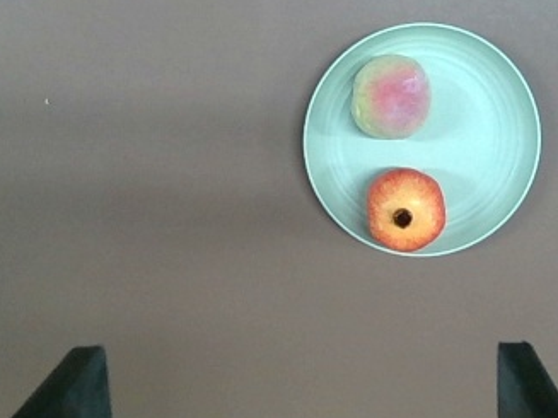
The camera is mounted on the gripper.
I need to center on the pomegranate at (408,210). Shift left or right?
Right!
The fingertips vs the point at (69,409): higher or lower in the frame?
Higher
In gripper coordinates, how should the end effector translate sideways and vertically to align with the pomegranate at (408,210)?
Right 7.1 cm, down 7.7 cm
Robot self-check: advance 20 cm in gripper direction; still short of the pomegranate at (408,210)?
Yes
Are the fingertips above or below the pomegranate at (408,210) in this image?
Below
